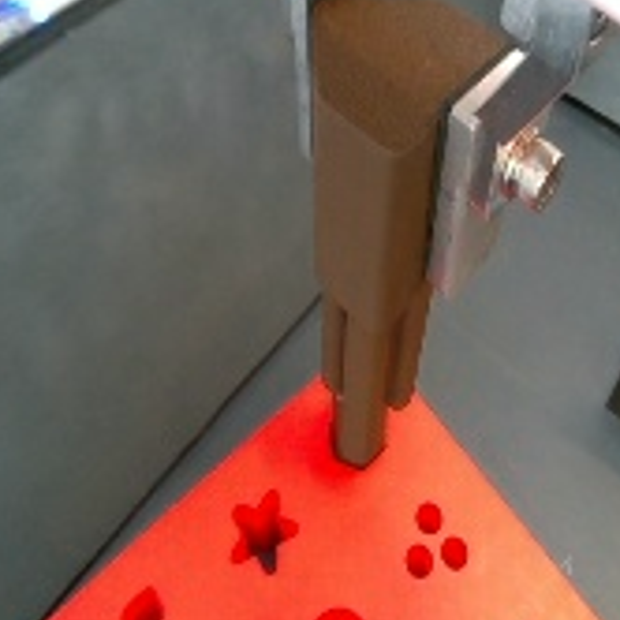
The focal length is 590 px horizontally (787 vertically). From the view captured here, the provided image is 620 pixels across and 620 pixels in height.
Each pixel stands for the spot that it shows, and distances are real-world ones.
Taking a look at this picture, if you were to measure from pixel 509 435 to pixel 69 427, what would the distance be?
0.959 ft

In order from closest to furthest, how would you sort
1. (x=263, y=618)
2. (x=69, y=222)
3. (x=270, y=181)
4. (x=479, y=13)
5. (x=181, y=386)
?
1. (x=263, y=618)
2. (x=69, y=222)
3. (x=181, y=386)
4. (x=270, y=181)
5. (x=479, y=13)

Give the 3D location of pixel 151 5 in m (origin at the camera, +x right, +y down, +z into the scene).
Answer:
(-0.107, -0.155, 0.404)

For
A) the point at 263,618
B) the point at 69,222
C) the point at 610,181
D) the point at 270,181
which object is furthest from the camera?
the point at 610,181

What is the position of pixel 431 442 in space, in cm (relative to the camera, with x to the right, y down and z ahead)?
(7.4, 6.1, 35.2)

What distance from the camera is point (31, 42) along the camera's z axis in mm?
414

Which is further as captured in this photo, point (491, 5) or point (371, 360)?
point (491, 5)

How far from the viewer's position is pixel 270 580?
1.051 ft

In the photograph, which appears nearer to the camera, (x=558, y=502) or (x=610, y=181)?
(x=558, y=502)

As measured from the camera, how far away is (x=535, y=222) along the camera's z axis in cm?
50.1

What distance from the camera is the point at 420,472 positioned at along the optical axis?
0.344 metres

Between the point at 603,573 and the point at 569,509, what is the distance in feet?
0.116

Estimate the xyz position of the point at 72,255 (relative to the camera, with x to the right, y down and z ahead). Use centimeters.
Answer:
(-14.7, -2.5, 37.4)

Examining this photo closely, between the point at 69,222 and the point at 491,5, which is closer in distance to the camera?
the point at 69,222

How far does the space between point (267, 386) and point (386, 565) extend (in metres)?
0.153

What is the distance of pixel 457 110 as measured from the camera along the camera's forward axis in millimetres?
112

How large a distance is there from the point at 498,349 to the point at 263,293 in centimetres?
18.2

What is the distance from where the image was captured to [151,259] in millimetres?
401

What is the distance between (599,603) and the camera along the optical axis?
0.348 meters

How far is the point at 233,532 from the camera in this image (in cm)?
33.5

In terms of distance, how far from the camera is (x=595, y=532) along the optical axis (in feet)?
1.208

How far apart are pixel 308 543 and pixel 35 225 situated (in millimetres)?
216

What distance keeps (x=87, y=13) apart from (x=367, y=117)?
1.232 ft
